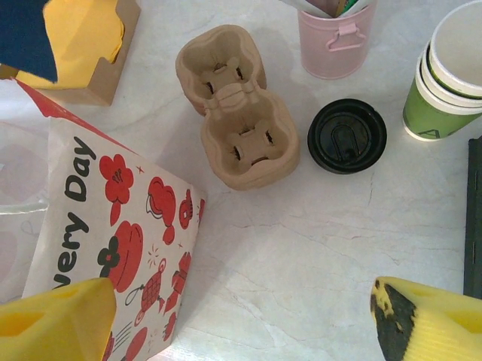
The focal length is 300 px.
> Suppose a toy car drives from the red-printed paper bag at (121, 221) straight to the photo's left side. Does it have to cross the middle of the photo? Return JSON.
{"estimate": "no"}
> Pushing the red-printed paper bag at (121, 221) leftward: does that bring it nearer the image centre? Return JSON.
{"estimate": "no"}
